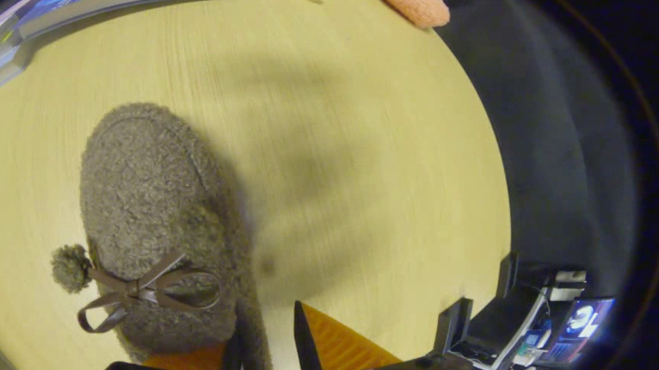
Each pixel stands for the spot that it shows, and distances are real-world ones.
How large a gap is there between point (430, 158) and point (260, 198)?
6.95 inches

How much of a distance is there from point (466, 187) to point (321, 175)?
194 millimetres

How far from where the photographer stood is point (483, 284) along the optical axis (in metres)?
0.28

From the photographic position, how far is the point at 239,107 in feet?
0.54

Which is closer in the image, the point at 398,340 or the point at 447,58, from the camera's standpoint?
the point at 398,340

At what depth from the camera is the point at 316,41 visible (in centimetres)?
21.4

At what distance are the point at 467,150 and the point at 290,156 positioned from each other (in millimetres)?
236

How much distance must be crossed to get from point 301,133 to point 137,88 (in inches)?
5.16

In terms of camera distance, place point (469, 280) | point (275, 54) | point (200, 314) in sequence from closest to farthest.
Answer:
point (200, 314) → point (275, 54) → point (469, 280)

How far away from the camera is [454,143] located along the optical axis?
27.3 cm

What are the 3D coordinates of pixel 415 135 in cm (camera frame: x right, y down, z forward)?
(8.7, -5.8, 23.8)

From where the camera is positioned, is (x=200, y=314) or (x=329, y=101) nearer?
(x=200, y=314)

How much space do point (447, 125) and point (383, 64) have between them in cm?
10.7

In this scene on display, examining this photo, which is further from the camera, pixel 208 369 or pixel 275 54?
pixel 275 54

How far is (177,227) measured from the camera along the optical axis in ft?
0.27

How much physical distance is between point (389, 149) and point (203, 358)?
21.3cm

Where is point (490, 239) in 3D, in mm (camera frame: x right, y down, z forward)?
(234, 75, 296)

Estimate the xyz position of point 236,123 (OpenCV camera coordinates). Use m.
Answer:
(-0.062, -0.051, 0.161)

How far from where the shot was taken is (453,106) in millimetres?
293

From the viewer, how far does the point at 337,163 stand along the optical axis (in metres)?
0.19

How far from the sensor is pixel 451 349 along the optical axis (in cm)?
23.0

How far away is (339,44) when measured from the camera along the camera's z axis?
8.89 inches

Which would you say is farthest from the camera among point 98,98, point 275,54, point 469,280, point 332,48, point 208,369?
point 469,280
